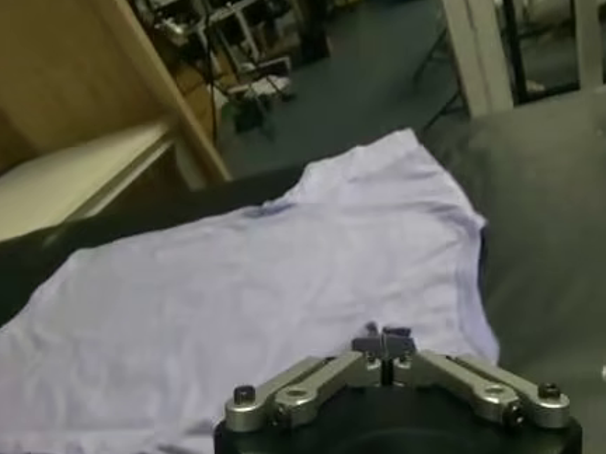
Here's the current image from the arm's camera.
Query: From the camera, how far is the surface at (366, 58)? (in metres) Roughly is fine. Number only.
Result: 4.32
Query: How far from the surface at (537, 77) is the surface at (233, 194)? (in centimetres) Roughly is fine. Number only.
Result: 245
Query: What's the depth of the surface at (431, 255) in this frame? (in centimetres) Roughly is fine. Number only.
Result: 38
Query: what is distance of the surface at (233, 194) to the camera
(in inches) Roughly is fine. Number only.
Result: 26
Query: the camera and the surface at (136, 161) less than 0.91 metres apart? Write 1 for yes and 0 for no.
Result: 0
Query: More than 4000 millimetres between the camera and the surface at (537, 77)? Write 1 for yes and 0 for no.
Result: 0
